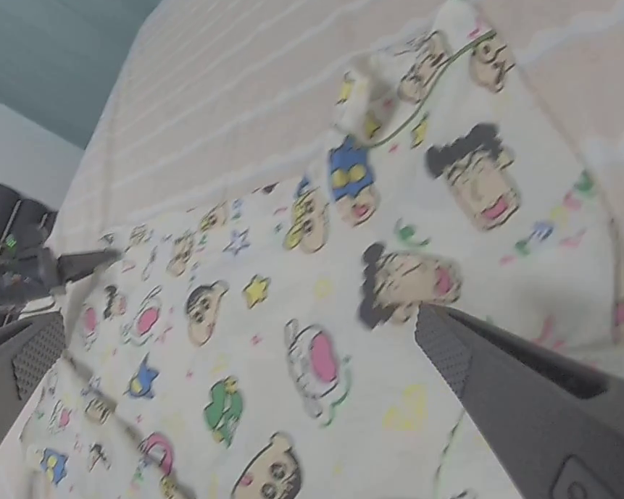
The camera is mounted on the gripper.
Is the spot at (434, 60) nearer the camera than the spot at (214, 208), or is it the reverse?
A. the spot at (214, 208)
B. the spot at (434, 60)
B.
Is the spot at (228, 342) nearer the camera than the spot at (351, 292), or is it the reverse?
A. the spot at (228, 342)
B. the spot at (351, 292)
B.
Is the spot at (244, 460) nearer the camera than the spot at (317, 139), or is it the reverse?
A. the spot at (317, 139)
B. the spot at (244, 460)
B.
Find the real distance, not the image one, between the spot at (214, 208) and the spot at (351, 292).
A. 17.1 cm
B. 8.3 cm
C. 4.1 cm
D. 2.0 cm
A.
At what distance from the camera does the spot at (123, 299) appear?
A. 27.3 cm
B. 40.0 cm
B.
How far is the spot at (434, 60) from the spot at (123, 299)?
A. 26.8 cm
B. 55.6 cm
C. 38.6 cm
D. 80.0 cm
C.
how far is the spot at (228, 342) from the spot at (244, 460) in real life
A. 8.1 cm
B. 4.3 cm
A.
